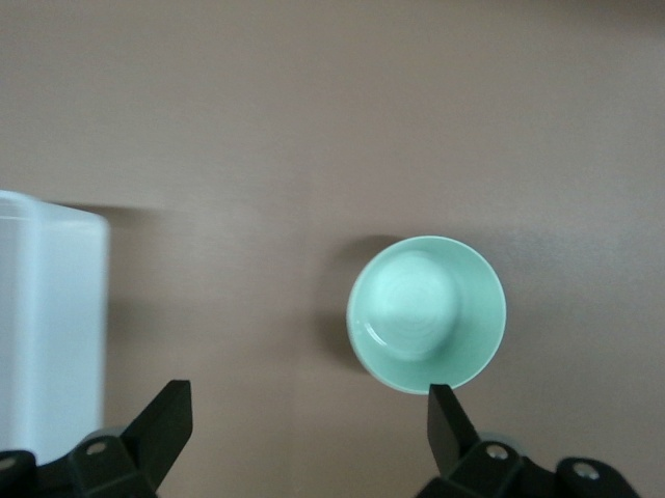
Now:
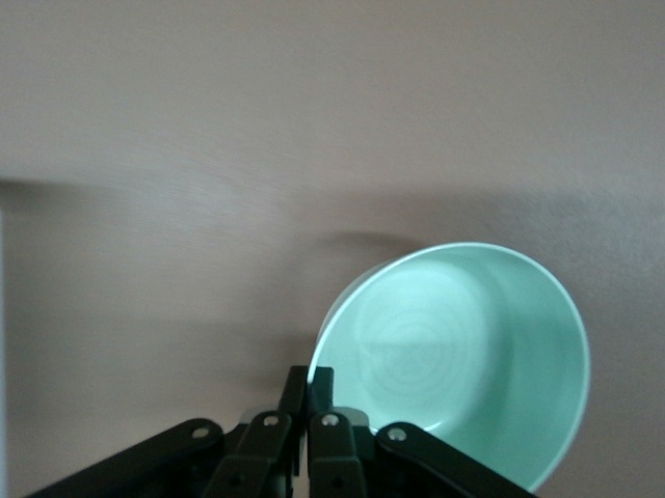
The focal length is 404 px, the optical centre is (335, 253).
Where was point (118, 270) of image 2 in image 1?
[186, 264]
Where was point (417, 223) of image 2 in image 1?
[372, 235]
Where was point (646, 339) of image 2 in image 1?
[507, 304]
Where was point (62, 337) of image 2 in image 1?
[147, 308]
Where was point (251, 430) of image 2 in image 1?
on the gripper
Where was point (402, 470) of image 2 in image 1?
on the gripper
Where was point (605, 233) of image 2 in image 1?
[481, 241]
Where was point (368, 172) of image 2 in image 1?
[343, 205]
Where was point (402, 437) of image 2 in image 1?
on the gripper
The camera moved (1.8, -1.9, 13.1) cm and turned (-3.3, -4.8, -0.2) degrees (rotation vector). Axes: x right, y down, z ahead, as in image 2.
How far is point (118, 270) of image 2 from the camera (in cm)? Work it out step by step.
Same point in image 1: (186, 264)
Lens distortion: small
Without the rotation = (186, 264) rotated by (3.3, 4.8, 0.2) degrees = (223, 240)
Shift in x = 223 - 118 = 105 px
Pixels from centre = 223 - 335 = -112 px
Depth = (focal length * move right - pixels from centre * move ahead) / shift = (404 * 1.8 - (-112) * 13.1) / 105 = (727.2 - (-1467.2)) / 105 = 2194.4 / 105 = 20.9 cm
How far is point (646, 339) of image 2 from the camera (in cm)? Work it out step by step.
Same point in image 1: (507, 304)
Lens distortion: small
Without the rotation = (507, 304) rotated by (3.3, 4.8, 0.2) degrees = (547, 283)
Shift in x = 547 - 646 = -99 px
Pixels from centre = 547 - 335 = 212 px
Depth = (focal length * move right - pixels from centre * move ahead) / shift = (404 * 1.8 - 212 * 13.1) / (-99) = (727.2 - 2777.2) / (-99) = -2050 / (-99) = 20.7 cm
